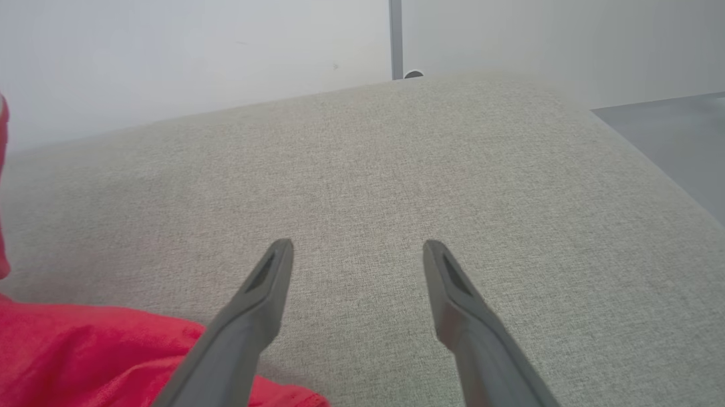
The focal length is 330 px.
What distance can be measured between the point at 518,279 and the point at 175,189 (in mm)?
273

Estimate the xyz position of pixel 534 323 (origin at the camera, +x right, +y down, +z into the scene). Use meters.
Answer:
(0.094, 0.066, 0.187)

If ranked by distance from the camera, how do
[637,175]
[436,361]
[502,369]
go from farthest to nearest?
[637,175]
[436,361]
[502,369]

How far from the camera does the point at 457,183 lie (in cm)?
26.3

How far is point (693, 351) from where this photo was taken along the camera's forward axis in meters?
0.171

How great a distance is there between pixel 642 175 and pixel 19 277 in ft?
1.584

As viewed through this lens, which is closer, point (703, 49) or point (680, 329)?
point (680, 329)

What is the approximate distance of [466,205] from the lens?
24.7cm

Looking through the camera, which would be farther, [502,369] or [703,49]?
[703,49]

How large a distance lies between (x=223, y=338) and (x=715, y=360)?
0.773ft

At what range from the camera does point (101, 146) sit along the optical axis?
0.362m

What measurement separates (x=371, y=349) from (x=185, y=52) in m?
0.551

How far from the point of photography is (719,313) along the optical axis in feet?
0.600

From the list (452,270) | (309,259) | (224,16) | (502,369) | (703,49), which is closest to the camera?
(502,369)

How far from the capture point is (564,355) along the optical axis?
0.174 m

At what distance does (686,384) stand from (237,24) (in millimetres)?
620

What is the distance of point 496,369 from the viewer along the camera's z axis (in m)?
0.066

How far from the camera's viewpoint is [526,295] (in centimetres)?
19.8

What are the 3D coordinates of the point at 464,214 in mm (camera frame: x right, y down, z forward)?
(73, 8, 241)

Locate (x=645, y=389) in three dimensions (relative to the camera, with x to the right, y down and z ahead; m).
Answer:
(0.136, 0.090, 0.161)

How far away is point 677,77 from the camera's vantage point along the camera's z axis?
79.6cm

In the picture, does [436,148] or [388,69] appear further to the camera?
[388,69]

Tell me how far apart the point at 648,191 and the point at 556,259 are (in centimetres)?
11.3
